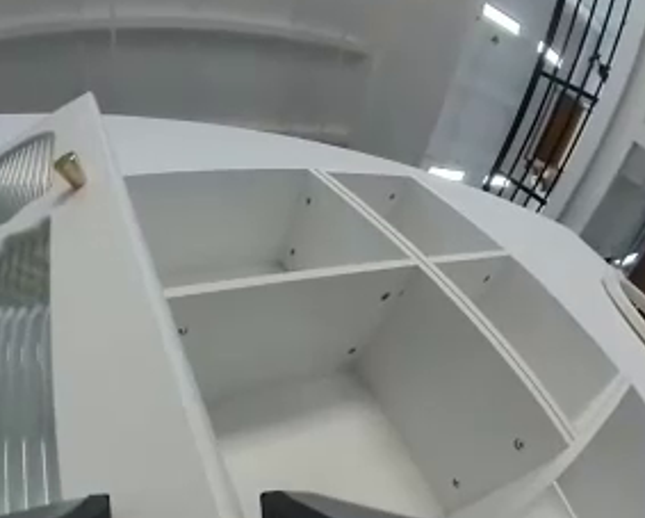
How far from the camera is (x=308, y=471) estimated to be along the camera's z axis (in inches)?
17.98

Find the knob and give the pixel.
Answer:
[64,172]

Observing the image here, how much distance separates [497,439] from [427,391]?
12.7 cm

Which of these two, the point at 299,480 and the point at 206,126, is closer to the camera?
the point at 299,480

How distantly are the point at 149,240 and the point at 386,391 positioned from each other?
20.36 inches

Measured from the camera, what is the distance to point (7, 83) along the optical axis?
2908mm

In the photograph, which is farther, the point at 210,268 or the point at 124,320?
the point at 210,268

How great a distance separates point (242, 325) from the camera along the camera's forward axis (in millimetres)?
412

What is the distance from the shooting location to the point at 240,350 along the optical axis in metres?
0.44

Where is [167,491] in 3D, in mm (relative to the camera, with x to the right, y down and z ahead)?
(-42, 70, 80)

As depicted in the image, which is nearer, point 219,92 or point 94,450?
point 94,450

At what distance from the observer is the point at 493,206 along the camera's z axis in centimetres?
189.0

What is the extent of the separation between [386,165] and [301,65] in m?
3.97

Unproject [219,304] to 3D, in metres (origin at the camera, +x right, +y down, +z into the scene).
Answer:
(-0.111, 0.049, 0.370)

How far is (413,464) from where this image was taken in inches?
20.93

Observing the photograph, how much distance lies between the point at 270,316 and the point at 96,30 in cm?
475.1

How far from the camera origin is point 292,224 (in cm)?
78.2

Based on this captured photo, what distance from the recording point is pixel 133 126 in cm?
152.8
